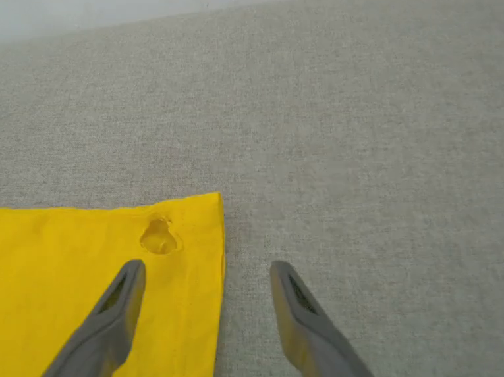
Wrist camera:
The range from the camera to the small pucker at (x=158, y=237) is one hundred sixty-four millimetres.
From the image, the width of the small pucker at (x=158, y=237) is estimated at nineteen millimetres.
